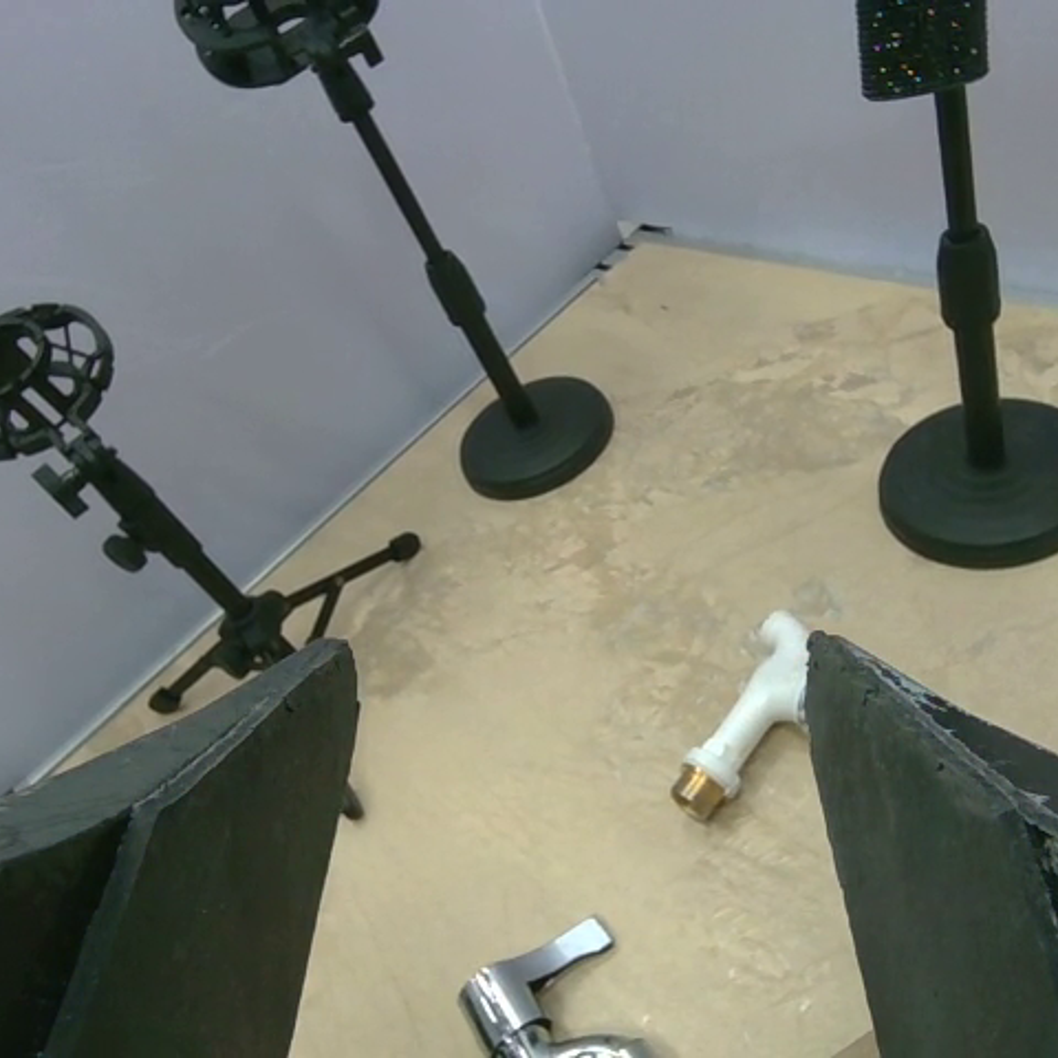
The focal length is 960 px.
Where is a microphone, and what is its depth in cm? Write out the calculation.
Position in the image: (918, 49)
Edges: (861, 51), (987, 43)
Size in pixels = √((987 - 861)² + (51 - 43)²) = 126 px
Real size ≈ 3.7 cm
Depth = focal length · real size / size in pixels = 960 · 3.7 / 126 = 28.2 cm
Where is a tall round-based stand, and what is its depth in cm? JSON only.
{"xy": [995, 468], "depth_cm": 47.7}
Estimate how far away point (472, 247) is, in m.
0.774
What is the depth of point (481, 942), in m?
0.425
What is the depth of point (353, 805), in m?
0.496
